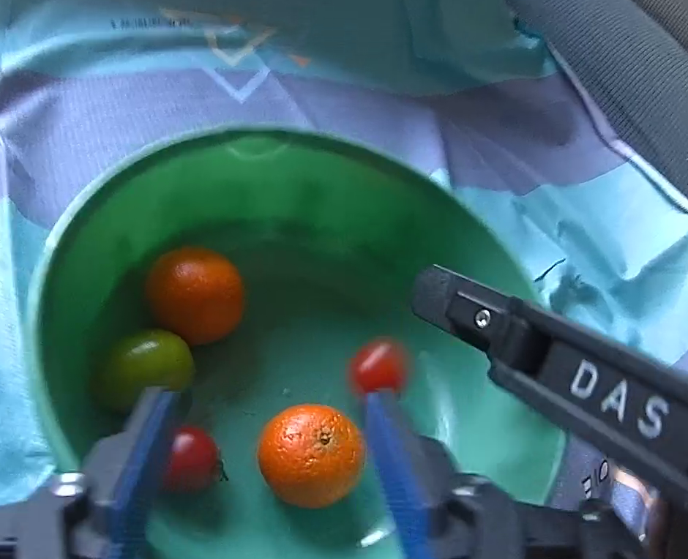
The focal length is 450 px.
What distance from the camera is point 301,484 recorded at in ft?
0.509

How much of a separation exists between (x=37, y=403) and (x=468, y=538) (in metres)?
0.106

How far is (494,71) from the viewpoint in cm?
52.6

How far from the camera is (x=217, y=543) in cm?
14.9

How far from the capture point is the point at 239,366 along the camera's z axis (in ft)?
0.670

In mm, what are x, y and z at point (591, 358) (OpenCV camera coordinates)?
(44, 13, 69)

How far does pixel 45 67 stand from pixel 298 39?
11.67 inches

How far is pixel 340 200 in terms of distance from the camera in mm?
237

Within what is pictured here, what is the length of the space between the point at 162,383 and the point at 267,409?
53mm

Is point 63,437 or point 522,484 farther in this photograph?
point 522,484

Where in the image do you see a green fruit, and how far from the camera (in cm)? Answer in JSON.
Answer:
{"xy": [146, 367], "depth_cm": 16.2}

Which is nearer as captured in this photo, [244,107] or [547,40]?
[244,107]

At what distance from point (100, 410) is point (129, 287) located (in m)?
0.059

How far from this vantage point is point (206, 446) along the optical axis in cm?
15.4

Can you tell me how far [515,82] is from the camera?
1.743 feet

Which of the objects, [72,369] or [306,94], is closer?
[72,369]

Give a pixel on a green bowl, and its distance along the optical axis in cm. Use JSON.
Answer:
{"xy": [479, 261], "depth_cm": 21.8}

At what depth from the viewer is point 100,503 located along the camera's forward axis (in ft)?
0.210

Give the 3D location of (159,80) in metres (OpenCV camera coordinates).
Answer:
(-0.146, -0.166, 0.320)
